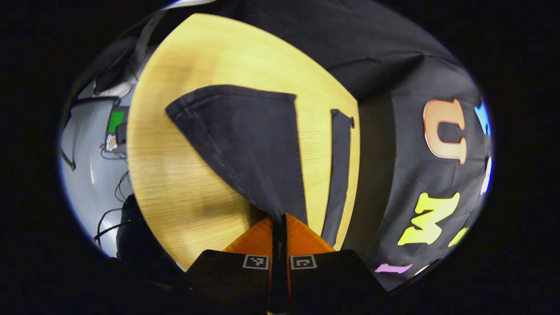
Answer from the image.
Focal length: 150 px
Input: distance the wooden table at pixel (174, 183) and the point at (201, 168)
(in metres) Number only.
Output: 0.03
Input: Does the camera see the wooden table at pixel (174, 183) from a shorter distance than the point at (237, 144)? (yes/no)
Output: yes
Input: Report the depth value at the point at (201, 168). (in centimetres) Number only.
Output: 12
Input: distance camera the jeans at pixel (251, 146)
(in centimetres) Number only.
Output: 16
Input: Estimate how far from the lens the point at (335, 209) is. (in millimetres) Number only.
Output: 382
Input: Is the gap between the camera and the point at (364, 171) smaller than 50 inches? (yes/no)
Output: yes
